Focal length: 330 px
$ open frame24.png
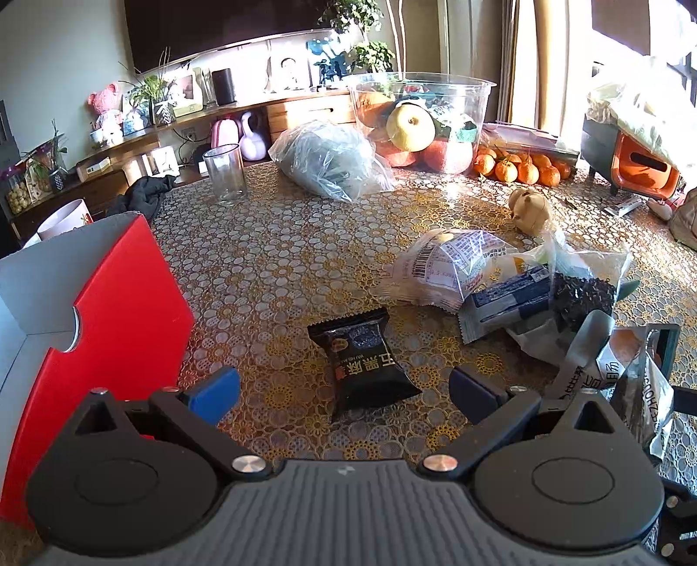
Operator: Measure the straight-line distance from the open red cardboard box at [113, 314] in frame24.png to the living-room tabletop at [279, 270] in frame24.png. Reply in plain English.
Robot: Close to 0.175m.
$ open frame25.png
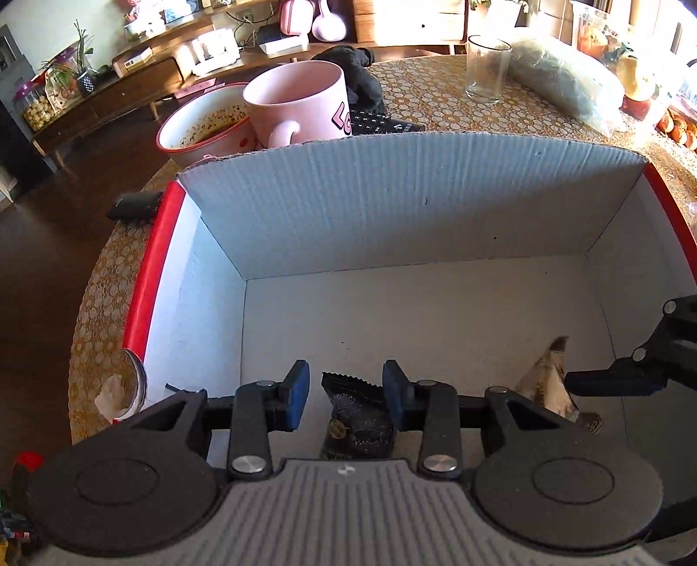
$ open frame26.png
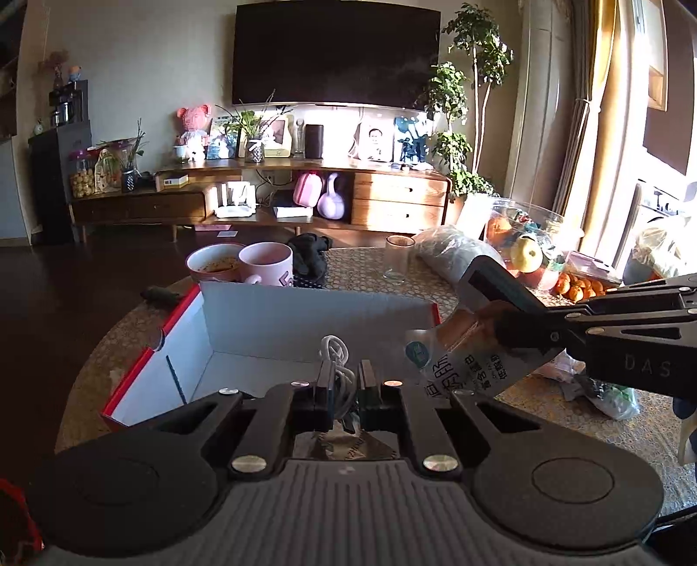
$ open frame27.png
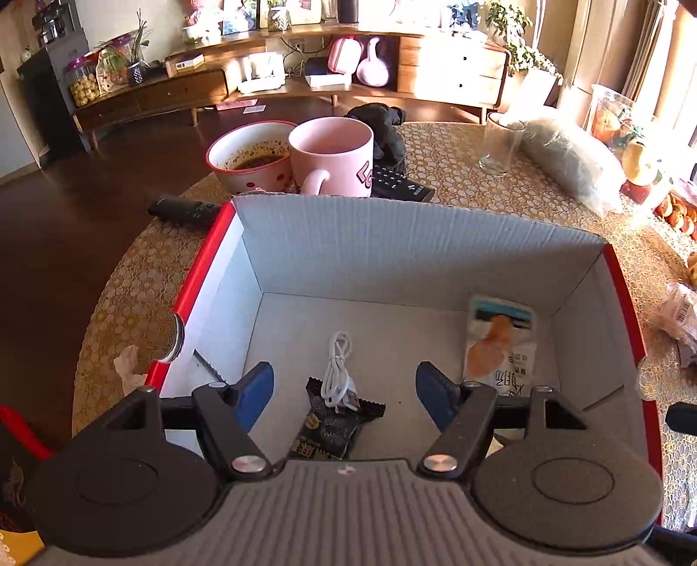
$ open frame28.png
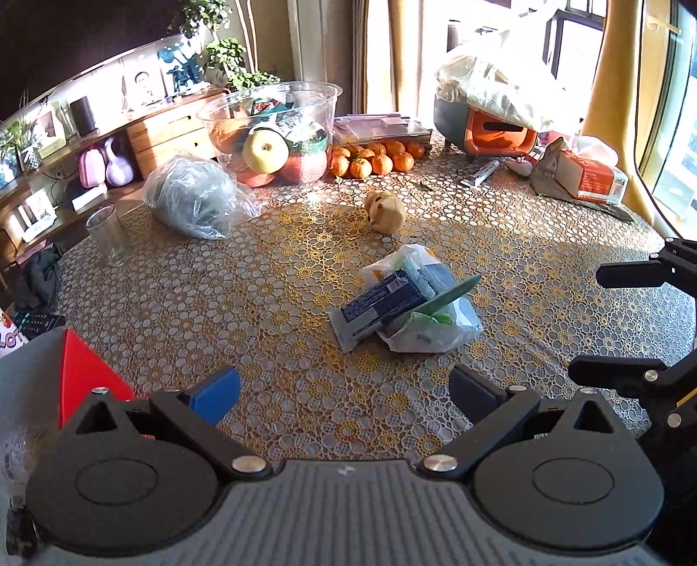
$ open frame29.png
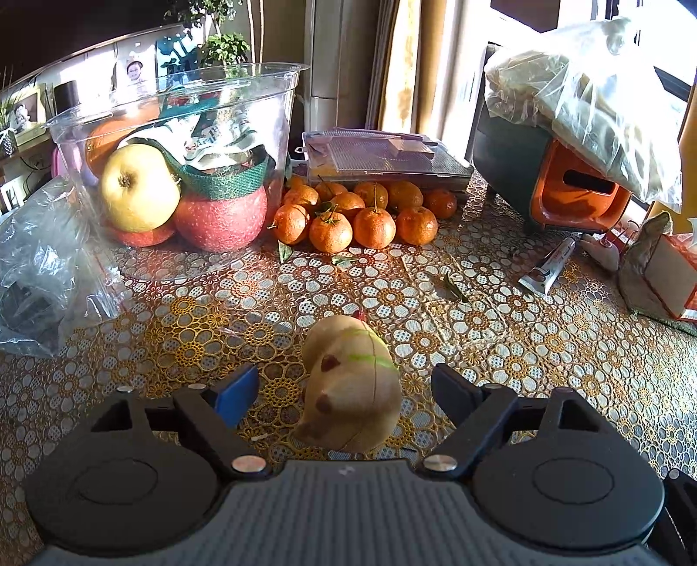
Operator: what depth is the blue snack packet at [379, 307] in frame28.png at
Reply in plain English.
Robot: Maybe 0.301m.
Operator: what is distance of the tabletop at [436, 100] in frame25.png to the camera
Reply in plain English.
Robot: That's 0.337m.
